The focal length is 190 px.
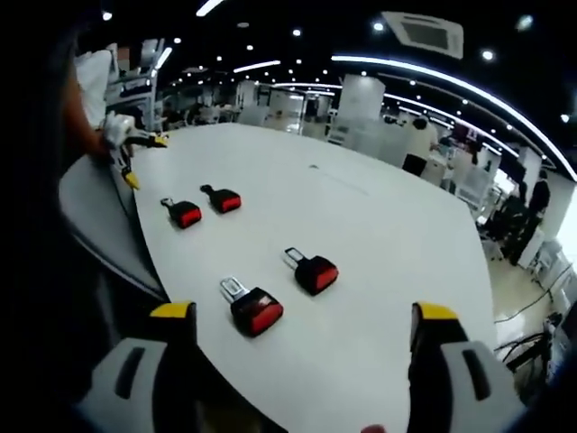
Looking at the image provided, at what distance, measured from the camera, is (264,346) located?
0.609ft

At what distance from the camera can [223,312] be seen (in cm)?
21.3

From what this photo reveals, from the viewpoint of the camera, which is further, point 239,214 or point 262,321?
point 239,214

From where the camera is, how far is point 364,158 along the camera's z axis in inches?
42.72

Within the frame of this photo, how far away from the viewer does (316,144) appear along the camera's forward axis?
117.1cm

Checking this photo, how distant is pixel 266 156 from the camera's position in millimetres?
782

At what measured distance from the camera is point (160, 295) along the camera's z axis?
0.678ft

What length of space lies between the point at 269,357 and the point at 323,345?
2.66 inches

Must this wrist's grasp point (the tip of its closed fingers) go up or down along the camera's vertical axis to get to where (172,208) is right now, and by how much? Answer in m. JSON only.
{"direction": "up", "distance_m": 0.086}

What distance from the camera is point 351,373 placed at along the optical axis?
164mm

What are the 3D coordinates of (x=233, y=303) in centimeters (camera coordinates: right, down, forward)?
(-7.4, 9.9, 20.4)

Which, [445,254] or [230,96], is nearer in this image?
[445,254]

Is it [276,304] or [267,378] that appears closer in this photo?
[267,378]

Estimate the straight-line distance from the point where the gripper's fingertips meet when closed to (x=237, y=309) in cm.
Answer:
10.6

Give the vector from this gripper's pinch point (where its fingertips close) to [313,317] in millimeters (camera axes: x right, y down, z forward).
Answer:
(21, 66, 103)

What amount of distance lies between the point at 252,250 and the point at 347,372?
0.785 ft

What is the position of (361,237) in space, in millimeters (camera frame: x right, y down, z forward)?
(145, 37, 393)

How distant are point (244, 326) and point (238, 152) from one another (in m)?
0.777

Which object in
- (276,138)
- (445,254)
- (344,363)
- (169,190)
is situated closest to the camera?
(344,363)

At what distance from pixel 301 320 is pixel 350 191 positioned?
0.462m

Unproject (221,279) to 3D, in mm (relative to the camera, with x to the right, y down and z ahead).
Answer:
(-108, 86, 256)

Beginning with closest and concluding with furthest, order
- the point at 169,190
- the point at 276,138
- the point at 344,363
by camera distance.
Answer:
the point at 344,363, the point at 169,190, the point at 276,138

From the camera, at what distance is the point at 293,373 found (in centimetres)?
16.1

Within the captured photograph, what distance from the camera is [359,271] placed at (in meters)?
0.309

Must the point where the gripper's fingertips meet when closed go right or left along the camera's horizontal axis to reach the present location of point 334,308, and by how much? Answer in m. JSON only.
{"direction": "right", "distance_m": 0.052}

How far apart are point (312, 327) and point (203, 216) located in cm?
30.5

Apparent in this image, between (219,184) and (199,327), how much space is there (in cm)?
40.9
